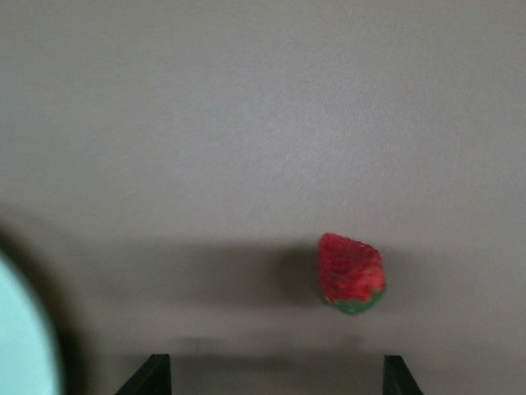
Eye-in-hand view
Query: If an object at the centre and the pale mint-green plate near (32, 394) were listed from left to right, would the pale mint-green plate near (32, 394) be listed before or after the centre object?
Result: Before
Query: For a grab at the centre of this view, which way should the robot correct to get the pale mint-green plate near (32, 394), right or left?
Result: Left
